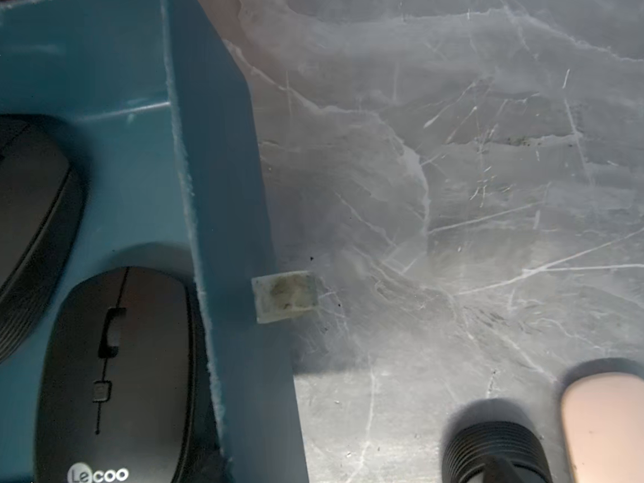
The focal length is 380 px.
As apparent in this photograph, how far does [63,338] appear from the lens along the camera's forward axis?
14.8 cm

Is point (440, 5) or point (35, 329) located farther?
point (440, 5)

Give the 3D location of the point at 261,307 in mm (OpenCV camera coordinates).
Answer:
(-19, 20, 125)

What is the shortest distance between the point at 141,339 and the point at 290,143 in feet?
0.48

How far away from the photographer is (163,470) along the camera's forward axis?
130 mm

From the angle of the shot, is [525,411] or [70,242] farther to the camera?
[525,411]

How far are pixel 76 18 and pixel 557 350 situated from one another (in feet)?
0.84

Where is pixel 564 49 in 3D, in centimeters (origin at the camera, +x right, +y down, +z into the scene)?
(15.1, -11.1, 21.9)

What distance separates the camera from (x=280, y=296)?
126mm

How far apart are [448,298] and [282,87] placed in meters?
0.16

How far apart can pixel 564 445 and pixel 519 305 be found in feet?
0.26

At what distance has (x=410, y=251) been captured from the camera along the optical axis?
227 millimetres

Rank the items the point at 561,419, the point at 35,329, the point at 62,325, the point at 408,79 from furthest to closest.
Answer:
1. the point at 408,79
2. the point at 561,419
3. the point at 35,329
4. the point at 62,325

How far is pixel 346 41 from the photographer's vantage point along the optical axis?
0.25 meters

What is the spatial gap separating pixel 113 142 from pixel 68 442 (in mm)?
113

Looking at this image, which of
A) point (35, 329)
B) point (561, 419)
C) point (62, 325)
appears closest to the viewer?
point (62, 325)

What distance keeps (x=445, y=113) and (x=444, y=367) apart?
5.77 inches

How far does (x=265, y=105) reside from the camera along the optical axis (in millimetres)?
257

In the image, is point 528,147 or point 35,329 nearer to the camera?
point 35,329

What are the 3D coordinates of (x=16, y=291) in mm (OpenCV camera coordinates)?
(-114, 18, 161)

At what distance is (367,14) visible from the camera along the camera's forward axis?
24.9 centimetres

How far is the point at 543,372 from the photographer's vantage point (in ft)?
0.66

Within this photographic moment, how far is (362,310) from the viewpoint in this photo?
0.23 m
